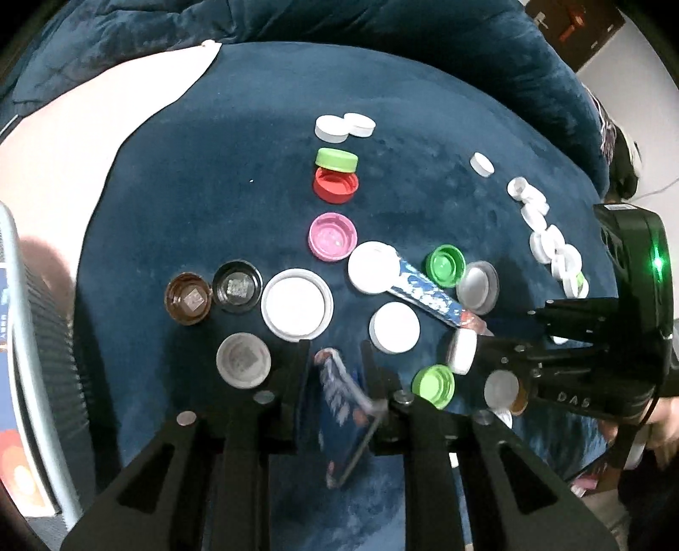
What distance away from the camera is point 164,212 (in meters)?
0.15

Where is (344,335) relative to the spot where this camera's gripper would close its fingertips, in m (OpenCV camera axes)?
(0.004, 0.000, 0.034)

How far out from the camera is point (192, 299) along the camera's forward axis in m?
0.14

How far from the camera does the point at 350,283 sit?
0.572 feet

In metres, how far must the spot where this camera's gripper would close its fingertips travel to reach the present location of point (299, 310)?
0.04

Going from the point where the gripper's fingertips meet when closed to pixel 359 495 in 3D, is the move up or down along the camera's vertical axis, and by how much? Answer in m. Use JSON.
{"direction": "down", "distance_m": 0.111}

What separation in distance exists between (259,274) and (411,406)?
11.6cm

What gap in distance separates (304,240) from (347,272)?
1.42 inches

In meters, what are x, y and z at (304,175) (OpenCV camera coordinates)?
(-0.026, -0.083, 0.190)

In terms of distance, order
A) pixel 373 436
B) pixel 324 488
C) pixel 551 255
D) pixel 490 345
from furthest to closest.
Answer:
pixel 551 255
pixel 490 345
pixel 324 488
pixel 373 436

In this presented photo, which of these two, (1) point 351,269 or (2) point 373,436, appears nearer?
(2) point 373,436

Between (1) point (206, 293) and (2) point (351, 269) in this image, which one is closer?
(1) point (206, 293)

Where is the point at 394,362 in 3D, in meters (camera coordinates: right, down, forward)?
(0.037, 0.054, 0.166)

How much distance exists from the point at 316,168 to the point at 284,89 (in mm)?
142

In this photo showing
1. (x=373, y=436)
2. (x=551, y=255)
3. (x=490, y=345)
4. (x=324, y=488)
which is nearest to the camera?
(x=373, y=436)

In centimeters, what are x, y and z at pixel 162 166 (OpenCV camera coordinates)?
(-14.5, -9.6, 16.4)

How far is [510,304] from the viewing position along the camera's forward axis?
205 mm

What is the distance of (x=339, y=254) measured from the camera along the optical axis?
171 millimetres

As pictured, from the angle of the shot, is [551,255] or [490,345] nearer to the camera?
[490,345]

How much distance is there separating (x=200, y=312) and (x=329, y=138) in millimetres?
174

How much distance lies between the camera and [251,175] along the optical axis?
0.18 m

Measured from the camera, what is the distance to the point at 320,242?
0.17 metres

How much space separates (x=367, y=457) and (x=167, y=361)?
14.2cm

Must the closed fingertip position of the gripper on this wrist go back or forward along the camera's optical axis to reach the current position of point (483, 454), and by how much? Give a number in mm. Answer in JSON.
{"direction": "back", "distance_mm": 80}

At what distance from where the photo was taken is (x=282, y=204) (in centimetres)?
17.8

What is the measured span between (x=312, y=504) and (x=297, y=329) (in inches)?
4.80

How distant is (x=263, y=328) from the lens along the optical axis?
154mm
